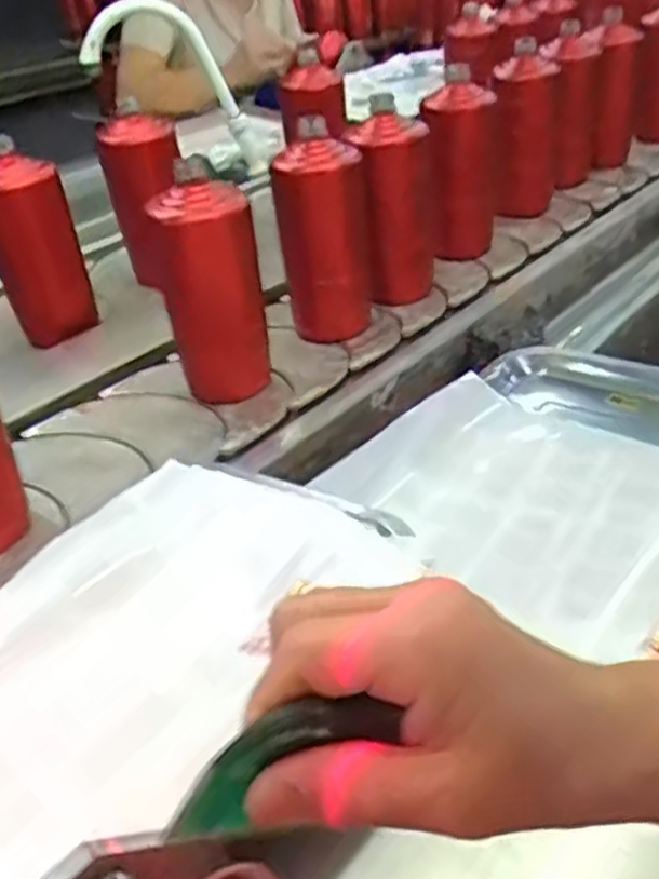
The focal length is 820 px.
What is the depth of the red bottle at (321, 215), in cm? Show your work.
Edges: (311, 115), (333, 343)
Physical size ≈ 21.0 cm
Size in the image = √((333 - 311)² + (343 - 115)²) = 229 px
Distance from the camera = focal length × physical size / size in the image = 820 × 21.0 / 229 = 75.2 cm
